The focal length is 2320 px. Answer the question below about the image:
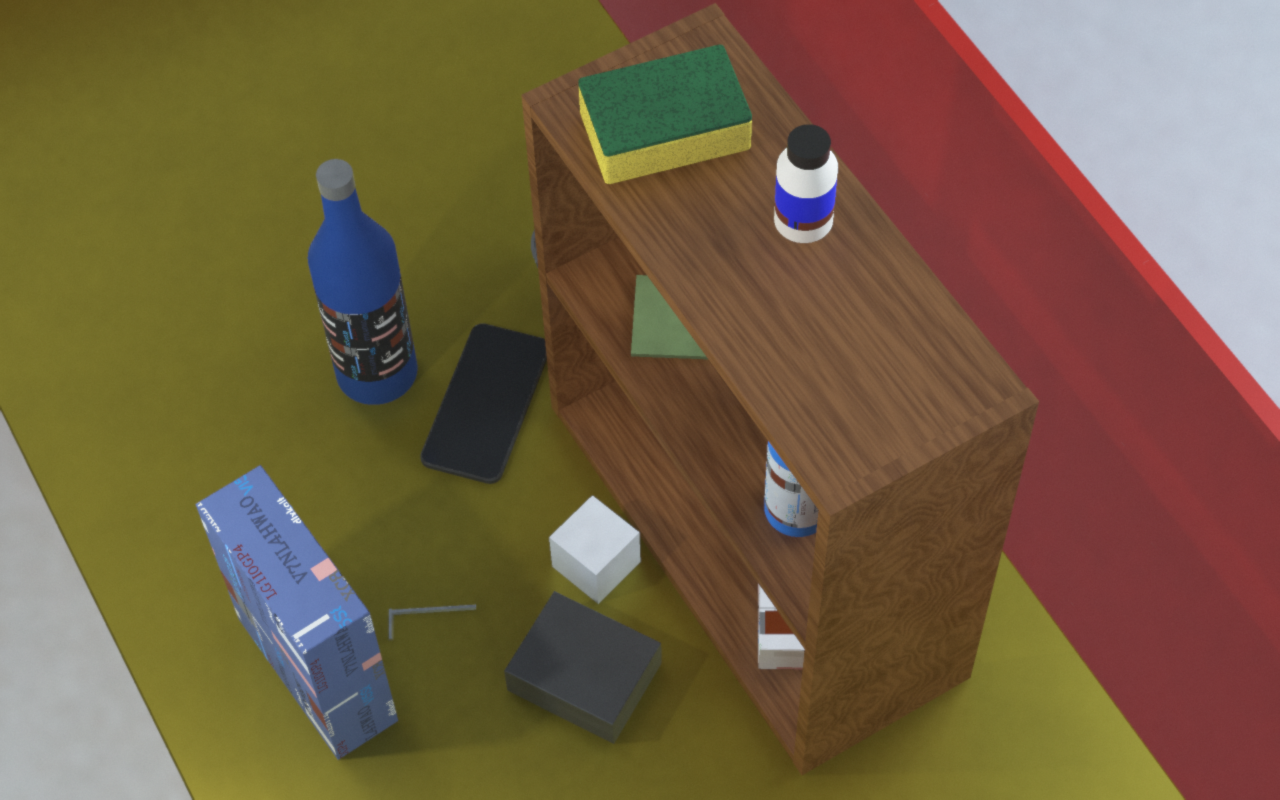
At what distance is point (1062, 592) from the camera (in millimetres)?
2565

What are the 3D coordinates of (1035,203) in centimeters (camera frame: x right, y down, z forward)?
(37.5, -18.6, 219.6)

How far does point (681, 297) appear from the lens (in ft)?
5.38

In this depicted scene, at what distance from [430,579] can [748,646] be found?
0.29 m

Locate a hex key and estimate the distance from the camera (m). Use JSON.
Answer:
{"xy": [422, 610], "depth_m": 2.015}

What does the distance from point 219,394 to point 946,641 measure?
71.9 cm

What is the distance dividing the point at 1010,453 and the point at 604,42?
872 mm

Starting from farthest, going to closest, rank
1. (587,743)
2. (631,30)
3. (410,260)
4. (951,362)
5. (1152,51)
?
(1152,51)
(631,30)
(410,260)
(587,743)
(951,362)

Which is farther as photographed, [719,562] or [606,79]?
[719,562]

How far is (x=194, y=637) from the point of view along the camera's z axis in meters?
2.01

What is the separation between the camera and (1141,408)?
2186 millimetres

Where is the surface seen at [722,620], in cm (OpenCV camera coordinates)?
(7.1, 19.0, 199.5)

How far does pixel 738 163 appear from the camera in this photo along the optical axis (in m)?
1.70

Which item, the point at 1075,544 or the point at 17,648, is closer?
the point at 1075,544

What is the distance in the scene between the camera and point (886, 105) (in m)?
2.41

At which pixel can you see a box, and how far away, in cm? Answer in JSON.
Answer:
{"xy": [299, 611], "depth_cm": 178.8}

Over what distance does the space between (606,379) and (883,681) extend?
0.42 metres

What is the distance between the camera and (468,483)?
2085 millimetres

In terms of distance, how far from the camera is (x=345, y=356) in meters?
2.07
